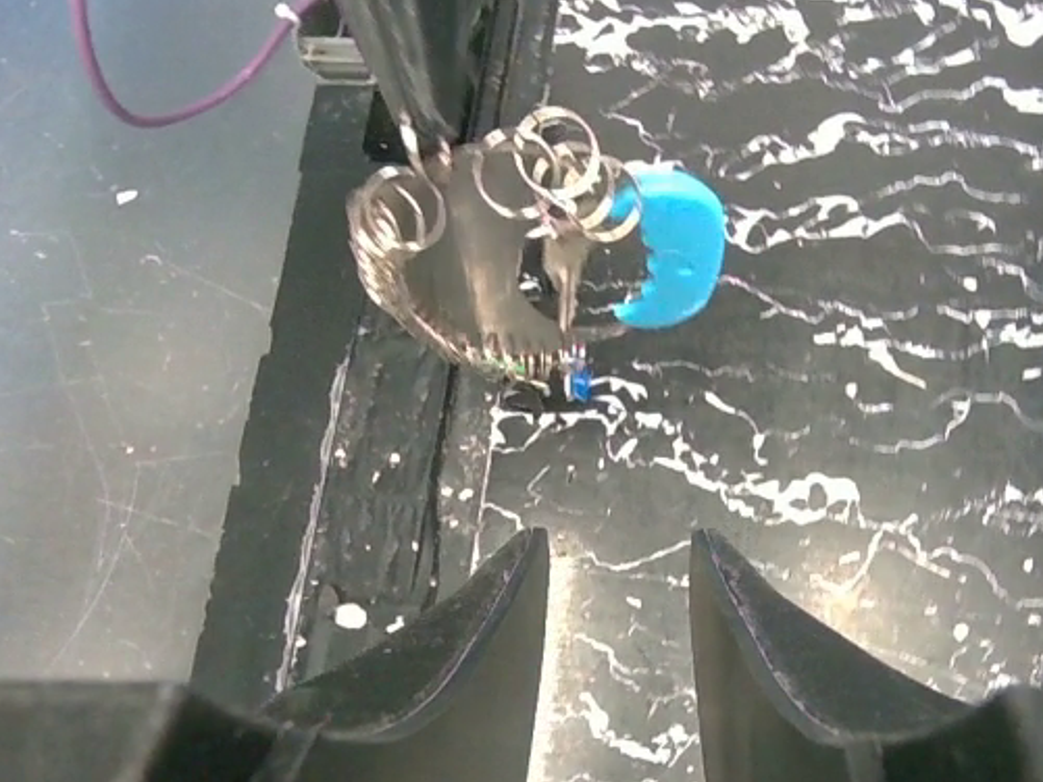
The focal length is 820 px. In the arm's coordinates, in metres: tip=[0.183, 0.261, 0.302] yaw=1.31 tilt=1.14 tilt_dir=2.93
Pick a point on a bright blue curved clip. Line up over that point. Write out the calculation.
Bright blue curved clip: pixel (681, 223)
Where the gripper would land: (681, 626)
Error right in the picture ≈ 0.010 m
Error up in the picture ≈ 0.109 m
Picture right, in the arm's axes = (cos(yaw), sin(yaw)) = (cos(1.31), sin(1.31)) = (0.258, 0.966)
Picture up, in the arm's axes = (-sin(yaw), cos(yaw)) = (-0.966, 0.258)
Move = error right · picture right + error up · picture up = 0.010 · (0.258, 0.966) + 0.109 · (-0.966, 0.258) = (-0.103, 0.038) m
New position = tip + move = (0.183, 0.261) + (-0.103, 0.038) = (0.080, 0.299) m
Distance to move = √((-0.103)² + 0.038²) = 0.110 m
Lined up already (within 0.02 m)? 0.110 ≥ 0.02, so no
